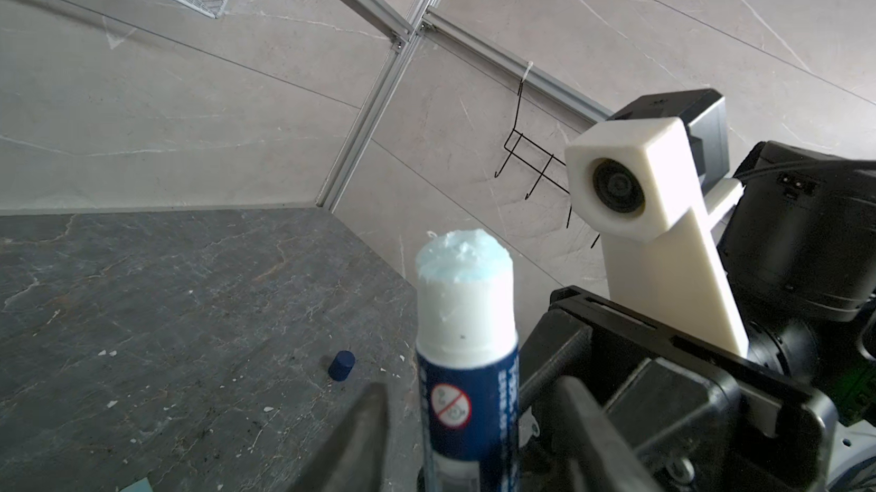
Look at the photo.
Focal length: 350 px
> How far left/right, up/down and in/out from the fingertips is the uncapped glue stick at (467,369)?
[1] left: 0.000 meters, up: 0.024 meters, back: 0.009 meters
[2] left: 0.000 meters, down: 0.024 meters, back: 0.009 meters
[1]
